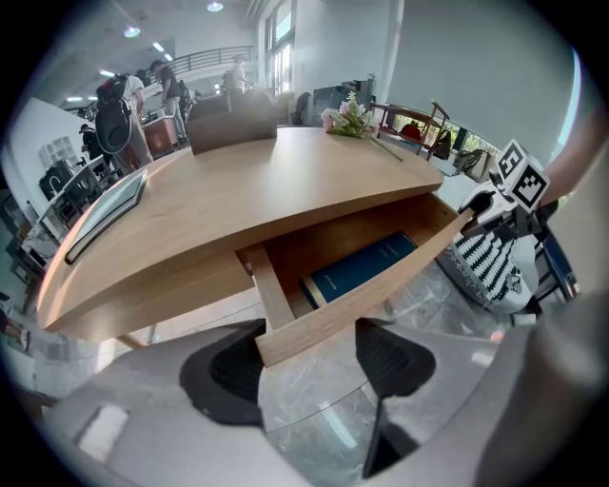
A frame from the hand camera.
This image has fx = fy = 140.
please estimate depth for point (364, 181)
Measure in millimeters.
138 mm

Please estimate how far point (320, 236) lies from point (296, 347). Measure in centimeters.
16.0 cm

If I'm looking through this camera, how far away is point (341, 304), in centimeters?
9.8 cm

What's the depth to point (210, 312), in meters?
0.436 m

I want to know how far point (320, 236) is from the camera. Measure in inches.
8.5 in

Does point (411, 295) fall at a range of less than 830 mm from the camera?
yes

